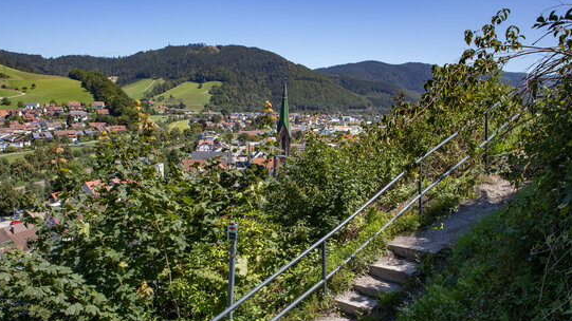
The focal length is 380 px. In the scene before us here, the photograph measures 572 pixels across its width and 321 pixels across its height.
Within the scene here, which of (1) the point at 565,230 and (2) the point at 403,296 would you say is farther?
(2) the point at 403,296

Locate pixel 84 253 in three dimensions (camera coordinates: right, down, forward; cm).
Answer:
(-211, 98, 389)

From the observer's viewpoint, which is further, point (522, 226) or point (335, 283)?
point (335, 283)

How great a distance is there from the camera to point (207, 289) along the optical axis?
166 inches

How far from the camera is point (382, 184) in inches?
245

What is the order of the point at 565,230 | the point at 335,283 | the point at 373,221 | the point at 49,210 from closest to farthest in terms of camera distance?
the point at 565,230 < the point at 49,210 < the point at 335,283 < the point at 373,221

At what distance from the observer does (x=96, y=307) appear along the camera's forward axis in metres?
3.43

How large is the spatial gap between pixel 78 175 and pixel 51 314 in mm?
1521

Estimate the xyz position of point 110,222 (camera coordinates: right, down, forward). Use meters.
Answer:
(-1.96, 0.69, 4.17)

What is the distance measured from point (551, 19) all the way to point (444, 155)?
4.13 metres

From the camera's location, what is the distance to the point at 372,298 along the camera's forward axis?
4394 millimetres

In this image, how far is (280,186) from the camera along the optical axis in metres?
6.18

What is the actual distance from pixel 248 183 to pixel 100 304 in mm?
2467

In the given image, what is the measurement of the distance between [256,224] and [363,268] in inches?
57.6

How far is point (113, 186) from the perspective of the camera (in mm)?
4176

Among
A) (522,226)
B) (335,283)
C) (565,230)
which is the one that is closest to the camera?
(565,230)

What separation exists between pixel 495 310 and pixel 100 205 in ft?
13.0

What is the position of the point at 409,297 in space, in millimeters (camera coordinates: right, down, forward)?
(1329, 1479, 4153)

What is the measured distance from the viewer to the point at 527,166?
10.6 feet

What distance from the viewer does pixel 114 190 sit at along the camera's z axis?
13.1ft

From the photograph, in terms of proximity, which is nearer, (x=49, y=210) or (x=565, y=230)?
(x=565, y=230)

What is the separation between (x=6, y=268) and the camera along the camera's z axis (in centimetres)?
318

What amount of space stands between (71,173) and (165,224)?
115cm
